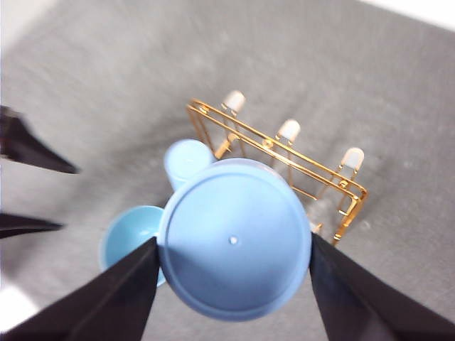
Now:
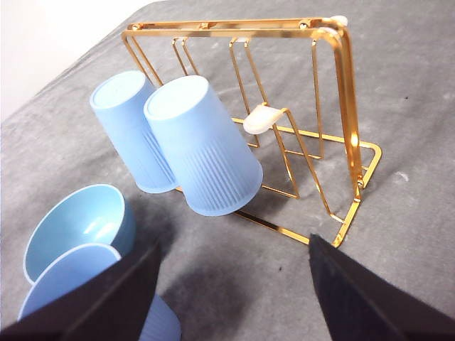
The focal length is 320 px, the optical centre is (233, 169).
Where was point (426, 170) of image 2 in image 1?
[381, 222]
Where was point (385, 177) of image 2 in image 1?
[356, 223]
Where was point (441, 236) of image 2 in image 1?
[381, 271]
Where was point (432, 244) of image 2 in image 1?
[375, 275]
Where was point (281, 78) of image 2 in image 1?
[288, 106]
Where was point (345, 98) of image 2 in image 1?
[352, 212]
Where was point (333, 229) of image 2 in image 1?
hidden
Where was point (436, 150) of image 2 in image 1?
[390, 208]
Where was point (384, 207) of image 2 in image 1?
[352, 245]
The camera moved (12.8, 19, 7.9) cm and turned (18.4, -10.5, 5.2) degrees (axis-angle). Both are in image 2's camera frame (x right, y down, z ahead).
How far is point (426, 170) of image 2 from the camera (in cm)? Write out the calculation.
In image 1: (381, 222)
Lens distortion: small
Without the rotation = (381, 222) rotated by (-18.4, 10.5, -5.2) degrees = (494, 331)
Parallax in y = 331 - 170 = 161 px
Pixels from centre = 331 - 169 = 162 px
Depth = (focal length * move down - pixels from centre * move ahead) / parallax = (320 * 19 - 162 * 7.9) / 161 = (6080 - 1279.8) / 161 = 4800.2 / 161 = 29.8 cm
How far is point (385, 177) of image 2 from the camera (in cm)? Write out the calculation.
In image 1: (356, 223)
Lens distortion: small
Without the rotation = (356, 223) rotated by (-18.4, 10.5, -5.2) degrees = (461, 334)
Parallax in y = 334 - 177 = 157 px
Pixels from centre = 334 - 169 = 165 px
Depth = (focal length * move down - pixels from centre * move ahead) / parallax = (320 * 19 - 165 * 7.9) / 157 = (6080 - 1303.5) / 157 = 4776.5 / 157 = 30.4 cm
